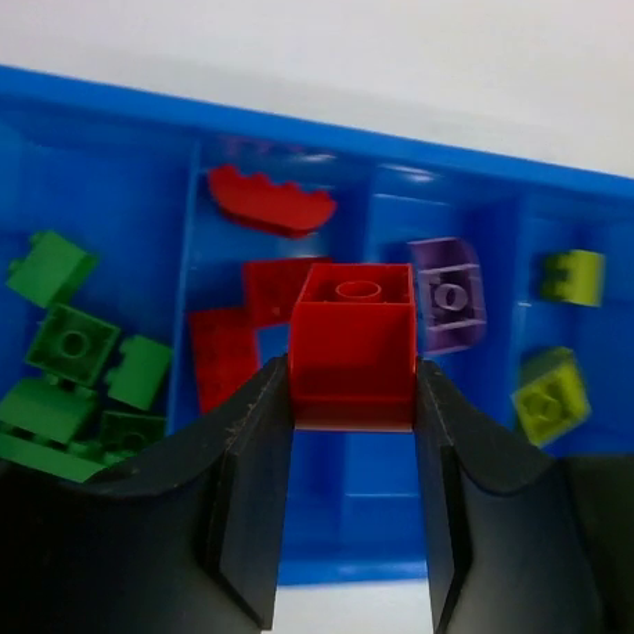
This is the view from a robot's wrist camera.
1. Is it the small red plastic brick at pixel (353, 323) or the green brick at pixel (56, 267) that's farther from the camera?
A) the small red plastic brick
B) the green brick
B
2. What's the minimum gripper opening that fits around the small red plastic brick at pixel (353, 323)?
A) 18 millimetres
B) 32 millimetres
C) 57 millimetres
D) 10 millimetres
B
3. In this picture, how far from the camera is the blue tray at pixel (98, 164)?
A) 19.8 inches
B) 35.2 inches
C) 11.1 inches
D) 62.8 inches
C
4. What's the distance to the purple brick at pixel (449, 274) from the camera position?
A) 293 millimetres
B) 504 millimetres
A
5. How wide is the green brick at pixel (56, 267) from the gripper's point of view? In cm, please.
2.6 centimetres.
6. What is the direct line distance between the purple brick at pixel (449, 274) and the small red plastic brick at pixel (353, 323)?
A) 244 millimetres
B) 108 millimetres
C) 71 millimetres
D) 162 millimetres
D
